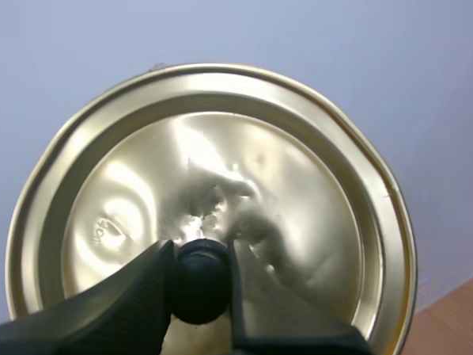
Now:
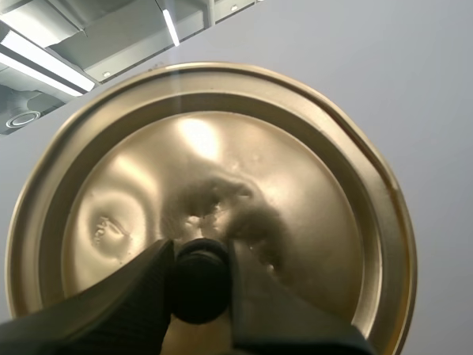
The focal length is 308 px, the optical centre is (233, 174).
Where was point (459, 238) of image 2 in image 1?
[367, 87]
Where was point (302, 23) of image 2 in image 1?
out of view
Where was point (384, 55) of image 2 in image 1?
out of view
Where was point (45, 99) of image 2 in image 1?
out of view
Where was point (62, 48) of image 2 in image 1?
out of view
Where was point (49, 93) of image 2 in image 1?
out of view
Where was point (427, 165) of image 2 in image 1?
[345, 1]
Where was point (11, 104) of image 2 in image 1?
out of view
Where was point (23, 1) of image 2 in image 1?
out of view
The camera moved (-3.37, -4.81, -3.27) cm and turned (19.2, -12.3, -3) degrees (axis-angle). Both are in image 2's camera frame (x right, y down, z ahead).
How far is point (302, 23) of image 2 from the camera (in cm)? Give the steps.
Same point in image 1: out of view, so can't triangulate
Depth ≈ 33.7 cm
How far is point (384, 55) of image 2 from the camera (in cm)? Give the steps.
Same point in image 1: out of view, so can't triangulate
Depth ≈ 33.4 cm
